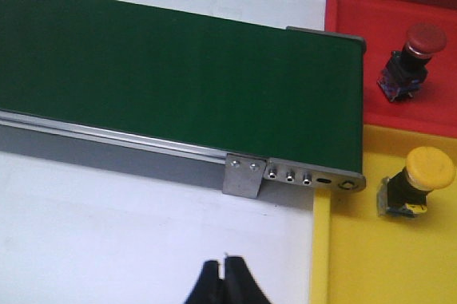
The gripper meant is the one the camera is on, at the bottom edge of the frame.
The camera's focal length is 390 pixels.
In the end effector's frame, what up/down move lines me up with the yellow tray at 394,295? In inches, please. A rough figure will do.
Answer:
5 inches down
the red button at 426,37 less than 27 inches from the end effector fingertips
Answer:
yes
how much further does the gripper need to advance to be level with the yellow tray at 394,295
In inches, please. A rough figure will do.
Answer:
7 inches
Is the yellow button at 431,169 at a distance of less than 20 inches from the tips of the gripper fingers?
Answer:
yes
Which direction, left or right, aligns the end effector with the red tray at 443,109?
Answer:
right
